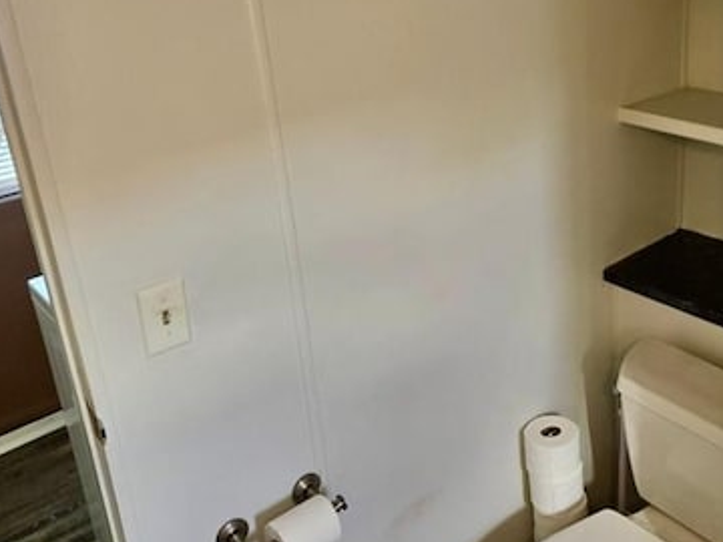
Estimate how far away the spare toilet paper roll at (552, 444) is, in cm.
187.2
